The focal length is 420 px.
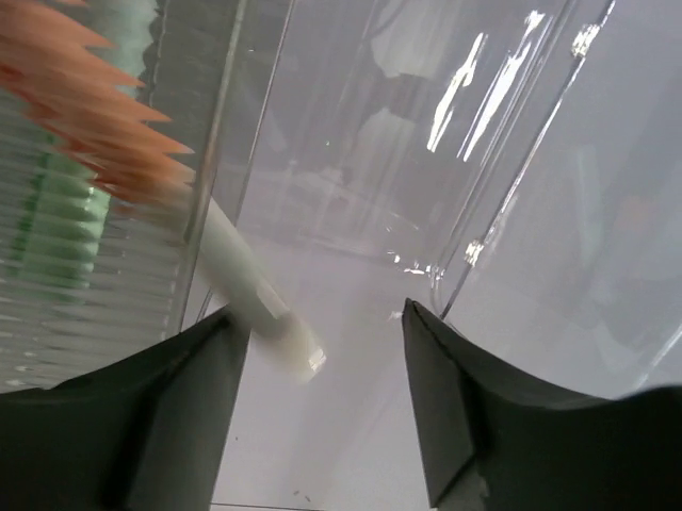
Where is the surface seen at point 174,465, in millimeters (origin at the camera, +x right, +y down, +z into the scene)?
(-35, 43, 88)

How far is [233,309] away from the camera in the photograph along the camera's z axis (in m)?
0.130

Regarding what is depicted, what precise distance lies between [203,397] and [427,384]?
0.191 ft

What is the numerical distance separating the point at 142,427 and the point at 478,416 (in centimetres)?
5.9

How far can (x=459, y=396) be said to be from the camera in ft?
0.267

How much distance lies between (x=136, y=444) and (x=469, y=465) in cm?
5.9

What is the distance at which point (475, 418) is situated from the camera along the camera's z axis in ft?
0.235

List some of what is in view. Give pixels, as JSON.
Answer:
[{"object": "mint green pen", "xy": [75, 224]}, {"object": "white cap", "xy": [250, 293]}]

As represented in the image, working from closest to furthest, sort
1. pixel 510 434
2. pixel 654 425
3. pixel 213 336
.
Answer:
pixel 654 425, pixel 510 434, pixel 213 336

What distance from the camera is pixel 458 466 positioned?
0.083m

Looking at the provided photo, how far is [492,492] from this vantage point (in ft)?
0.229

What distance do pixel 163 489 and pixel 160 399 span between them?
0.019 meters

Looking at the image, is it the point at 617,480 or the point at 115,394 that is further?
the point at 115,394

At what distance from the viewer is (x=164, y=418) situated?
3.25 inches

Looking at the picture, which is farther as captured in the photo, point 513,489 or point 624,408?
point 513,489

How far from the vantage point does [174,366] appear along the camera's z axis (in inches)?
3.47

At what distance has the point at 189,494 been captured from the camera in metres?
0.097

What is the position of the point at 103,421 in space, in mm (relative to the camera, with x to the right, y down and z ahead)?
(-36, 24, 62)
